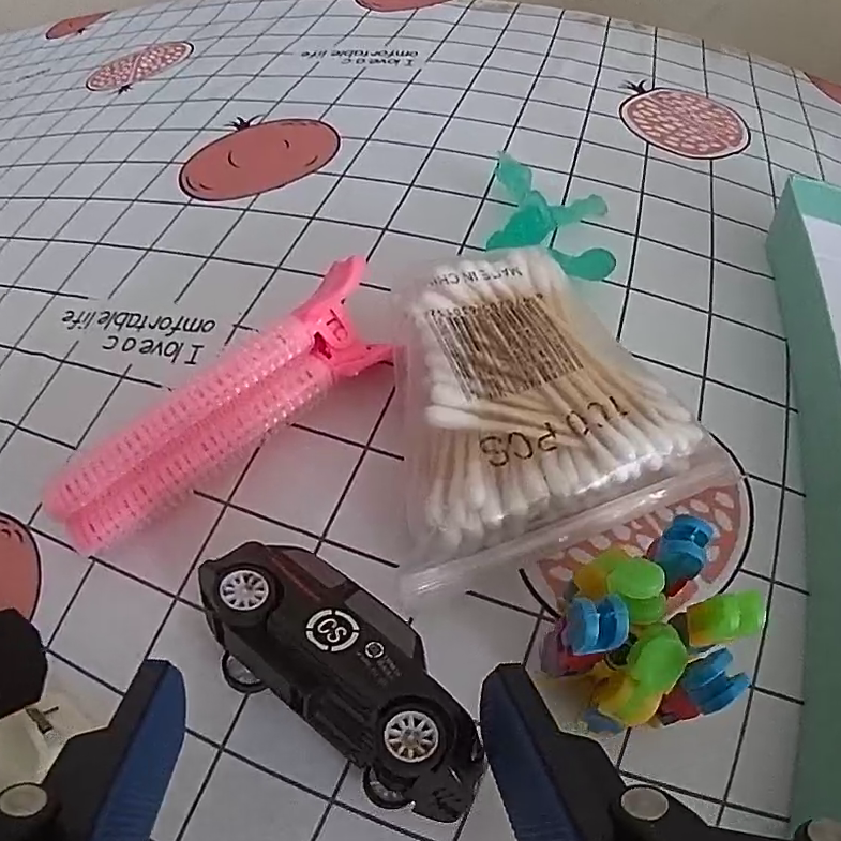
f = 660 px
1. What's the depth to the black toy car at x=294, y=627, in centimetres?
~12.8 centimetres
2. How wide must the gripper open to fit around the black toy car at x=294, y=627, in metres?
~0.028 metres
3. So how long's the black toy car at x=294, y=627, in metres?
~0.071 metres
